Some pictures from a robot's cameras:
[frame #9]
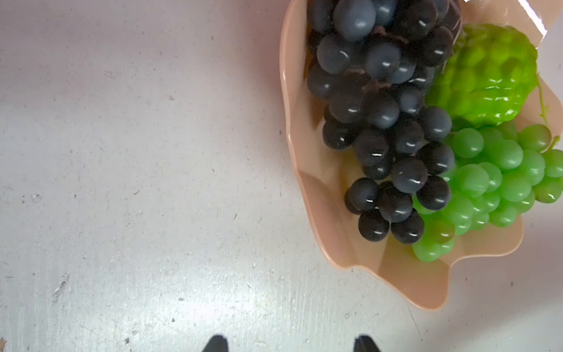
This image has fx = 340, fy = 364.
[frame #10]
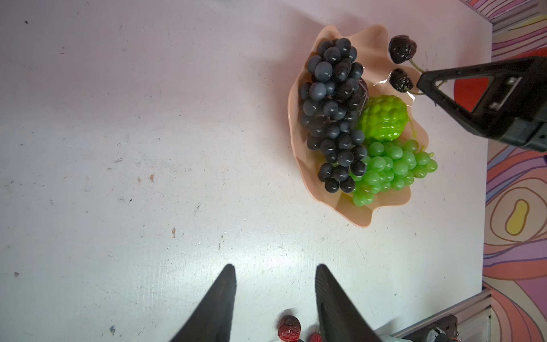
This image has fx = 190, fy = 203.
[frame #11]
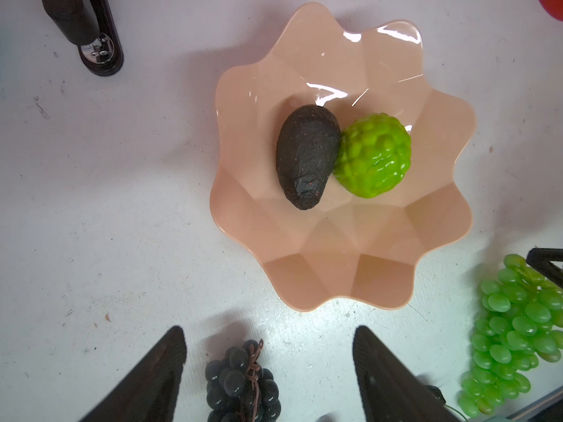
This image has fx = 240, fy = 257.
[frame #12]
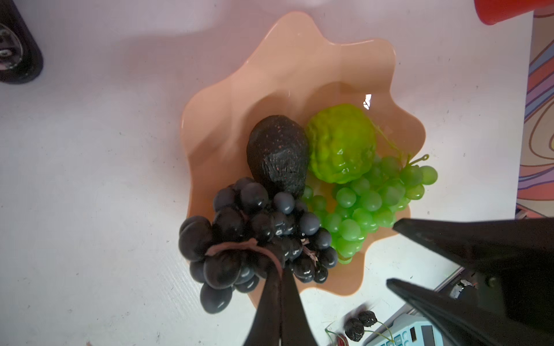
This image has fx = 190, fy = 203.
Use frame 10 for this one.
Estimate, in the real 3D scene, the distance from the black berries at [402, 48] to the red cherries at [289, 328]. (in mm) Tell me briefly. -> roughly 361 millimeters
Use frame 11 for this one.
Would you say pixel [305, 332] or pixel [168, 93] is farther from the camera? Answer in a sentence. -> It's pixel [305, 332].
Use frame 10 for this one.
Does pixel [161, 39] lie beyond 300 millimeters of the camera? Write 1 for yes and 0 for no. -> 0
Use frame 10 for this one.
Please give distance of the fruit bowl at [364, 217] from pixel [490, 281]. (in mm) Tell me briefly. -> 649 millimeters or so.
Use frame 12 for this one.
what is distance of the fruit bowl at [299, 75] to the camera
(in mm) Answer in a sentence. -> It's 182 millimeters away.
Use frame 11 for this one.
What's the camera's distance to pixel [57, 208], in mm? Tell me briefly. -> 216 millimeters, roughly.
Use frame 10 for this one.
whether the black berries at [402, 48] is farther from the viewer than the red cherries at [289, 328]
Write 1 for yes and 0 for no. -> 0
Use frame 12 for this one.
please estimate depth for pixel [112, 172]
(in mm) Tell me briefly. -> 169 millimeters.
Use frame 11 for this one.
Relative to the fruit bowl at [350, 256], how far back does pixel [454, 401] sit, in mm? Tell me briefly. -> by 66 millimeters
